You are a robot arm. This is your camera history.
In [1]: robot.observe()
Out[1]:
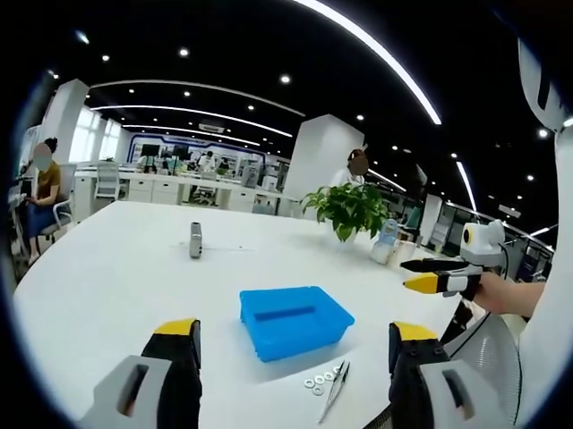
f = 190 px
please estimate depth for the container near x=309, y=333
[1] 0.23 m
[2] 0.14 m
1
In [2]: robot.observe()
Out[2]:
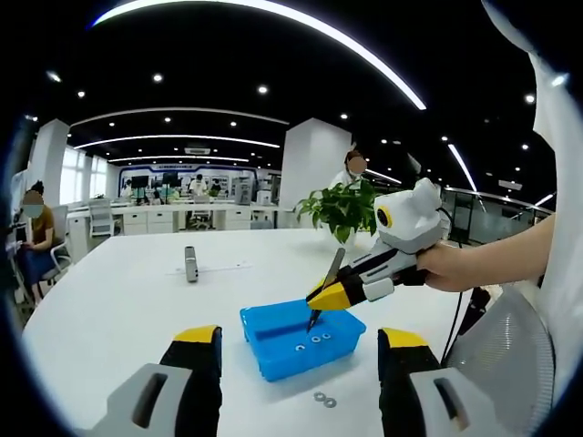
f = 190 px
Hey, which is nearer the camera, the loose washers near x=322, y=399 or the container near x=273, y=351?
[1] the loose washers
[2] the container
1
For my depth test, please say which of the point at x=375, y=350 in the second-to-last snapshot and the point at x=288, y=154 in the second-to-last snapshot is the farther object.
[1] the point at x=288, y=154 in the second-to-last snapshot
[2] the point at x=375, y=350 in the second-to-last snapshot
1
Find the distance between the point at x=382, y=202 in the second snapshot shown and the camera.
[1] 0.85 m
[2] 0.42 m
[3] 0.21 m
3
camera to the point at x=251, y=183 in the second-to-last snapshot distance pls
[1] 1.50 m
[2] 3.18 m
2
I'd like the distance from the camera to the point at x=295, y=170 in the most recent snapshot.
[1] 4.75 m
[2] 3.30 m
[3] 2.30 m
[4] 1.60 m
2
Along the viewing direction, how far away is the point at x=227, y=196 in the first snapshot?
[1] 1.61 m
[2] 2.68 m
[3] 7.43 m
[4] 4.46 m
2
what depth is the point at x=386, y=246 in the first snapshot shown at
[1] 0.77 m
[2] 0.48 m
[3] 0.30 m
1
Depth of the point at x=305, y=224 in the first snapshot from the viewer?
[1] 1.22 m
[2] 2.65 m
1
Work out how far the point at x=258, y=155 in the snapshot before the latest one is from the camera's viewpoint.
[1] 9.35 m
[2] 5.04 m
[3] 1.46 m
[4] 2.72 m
2
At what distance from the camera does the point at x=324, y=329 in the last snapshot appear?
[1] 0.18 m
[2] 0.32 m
2
